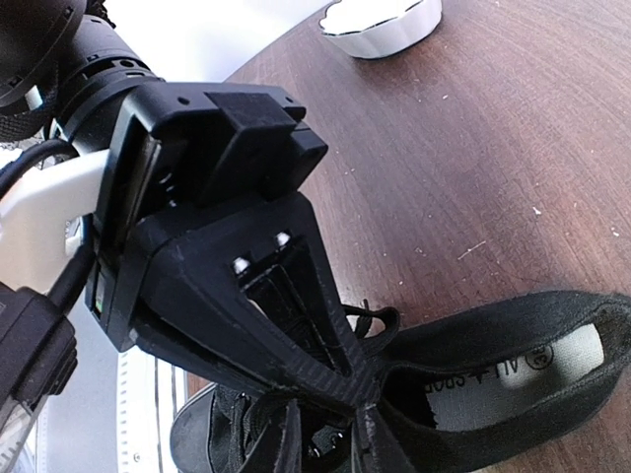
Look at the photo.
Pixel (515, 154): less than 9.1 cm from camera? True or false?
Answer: False
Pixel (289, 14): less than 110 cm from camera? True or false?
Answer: True
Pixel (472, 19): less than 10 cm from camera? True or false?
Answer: False
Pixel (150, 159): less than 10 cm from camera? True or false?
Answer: True
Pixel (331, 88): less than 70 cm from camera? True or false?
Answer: True
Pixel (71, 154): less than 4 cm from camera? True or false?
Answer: False
